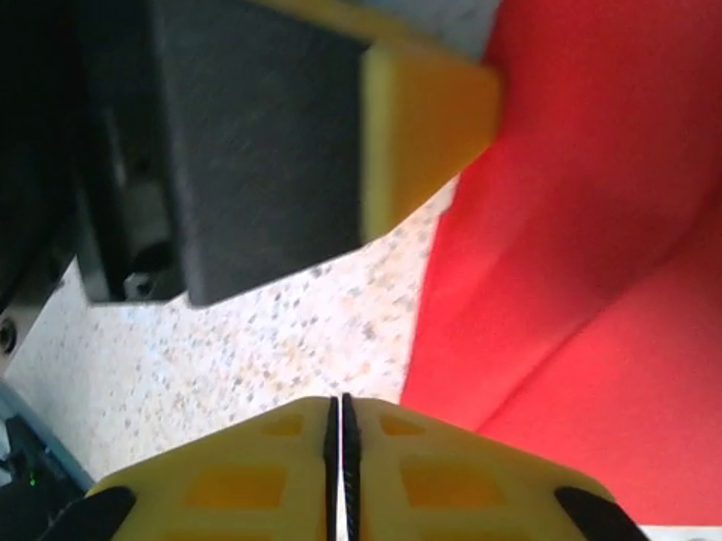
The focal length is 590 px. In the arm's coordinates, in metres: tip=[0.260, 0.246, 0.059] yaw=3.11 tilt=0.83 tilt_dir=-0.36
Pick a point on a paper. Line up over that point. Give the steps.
Paper: at (662, 216)
Spot straight below the gripper: (514, 327)
Error right in the image: about 0.027 m
Error up in the image: about 0.029 m
Image right, in the arm's axes = (cos(yaw), sin(yaw)) = (cos(3.11), sin(3.11)) = (-1.000, 0.032)
Image up, in the arm's axes = (-sin(yaw), cos(yaw)) = (-0.032, -1.000)
Move = error right * image right + error up * image up = 0.027 * (-1.000, 0.032) + 0.029 * (-0.032, -1.000) = (-0.028, -0.028) m
Goal = tip + move = (0.260, 0.246) + (-0.028, -0.028) = (0.232, 0.218) m
Distance to move = sqrt((-0.028)^2 + (-0.028)^2) = 0.040 m
Lined up already (within 0.02 m)? 0.040 >= 0.02, so no
